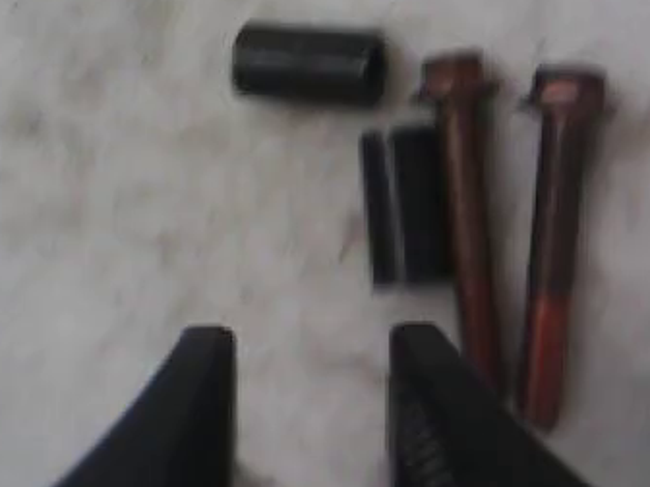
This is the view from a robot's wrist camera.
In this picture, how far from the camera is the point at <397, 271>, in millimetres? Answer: About 210 millimetres
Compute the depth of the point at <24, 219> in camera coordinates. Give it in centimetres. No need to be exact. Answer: About 25 centimetres
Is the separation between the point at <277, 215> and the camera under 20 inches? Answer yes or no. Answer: Yes
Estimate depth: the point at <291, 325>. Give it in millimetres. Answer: About 232 millimetres
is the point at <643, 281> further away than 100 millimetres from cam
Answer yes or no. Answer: Yes
